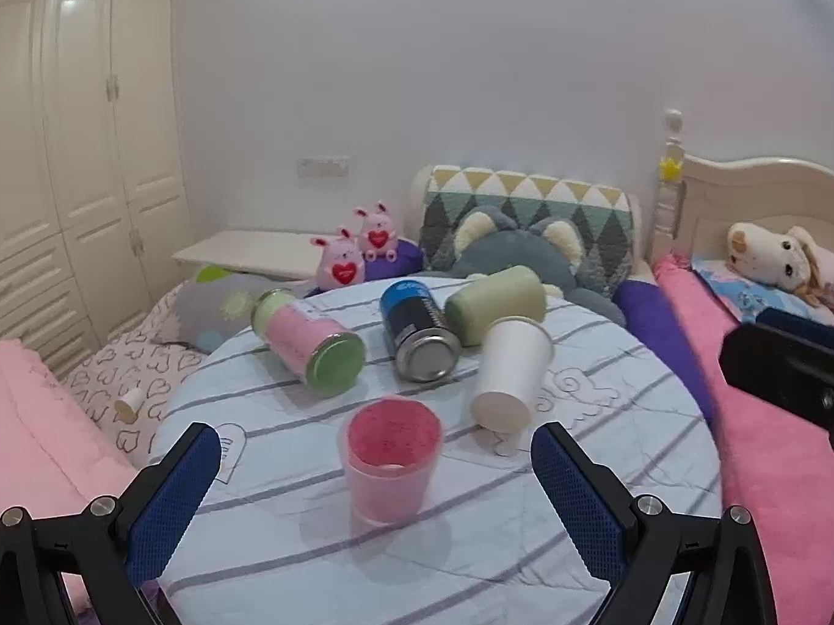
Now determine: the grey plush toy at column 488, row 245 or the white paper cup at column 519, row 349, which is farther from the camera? grey plush toy
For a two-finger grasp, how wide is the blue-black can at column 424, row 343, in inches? 2.3
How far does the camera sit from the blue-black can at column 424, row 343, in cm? 35.1
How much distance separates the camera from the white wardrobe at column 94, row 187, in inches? 54.4
